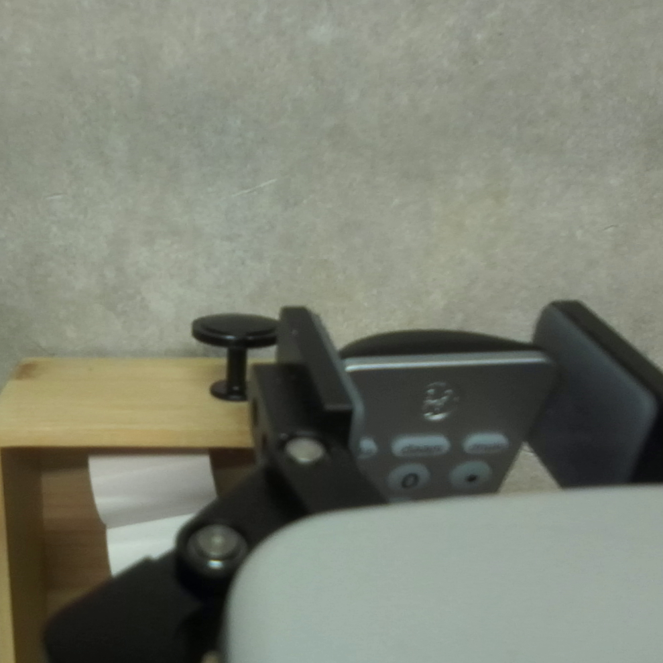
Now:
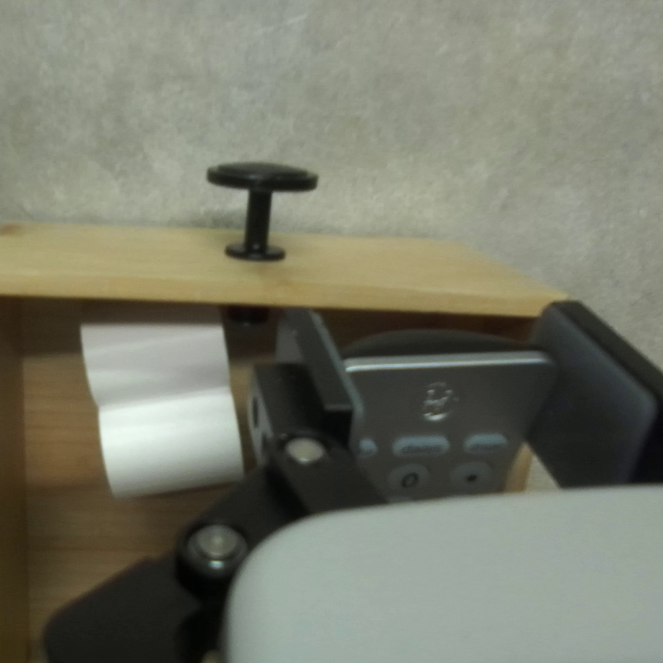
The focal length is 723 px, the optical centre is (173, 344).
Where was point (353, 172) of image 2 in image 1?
[324, 305]
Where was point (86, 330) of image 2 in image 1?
[93, 461]
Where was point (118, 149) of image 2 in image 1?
[119, 293]
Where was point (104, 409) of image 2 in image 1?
[110, 527]
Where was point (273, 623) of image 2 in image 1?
on the gripper
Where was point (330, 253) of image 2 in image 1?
hidden
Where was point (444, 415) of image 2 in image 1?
moved
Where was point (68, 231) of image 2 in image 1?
[77, 370]
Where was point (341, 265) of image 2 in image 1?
hidden
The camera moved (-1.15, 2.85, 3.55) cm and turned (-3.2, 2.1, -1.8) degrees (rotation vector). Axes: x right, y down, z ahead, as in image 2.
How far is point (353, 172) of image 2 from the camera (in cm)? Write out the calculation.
Same point in image 1: (324, 305)
Lens distortion: small
Without the rotation = (324, 305) rotated by (3.2, -2.1, 1.8) degrees = (299, 269)
Disparity in y = 269 − 172 = 97 px
Pixels from centre = 269 − 344 = -75 px
Depth = (focal length × move down − pixels from centre × move ahead) ÷ disparity = (723 × 2.85 − (-75) × 3.55) ÷ 97 = (2060.55 − (-266.25)) ÷ 97 = 2326.8 ÷ 97 = 24.0 cm
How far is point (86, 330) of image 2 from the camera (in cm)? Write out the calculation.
Same point in image 1: (93, 461)
Lens distortion: small
Without the rotation = (93, 461) rotated by (3.2, -2.1, 1.8) degrees = (64, 417)
Disparity in y = 417 − 330 = 87 px
Pixels from centre = 417 − 344 = 73 px
Depth = (focal length × move down − pixels from centre × move ahead) ÷ disparity = (723 × 2.85 − 73 × 3.55) ÷ 87 = (2060.55 − 259.15) ÷ 87 = 1801.4 ÷ 87 = 20.7 cm
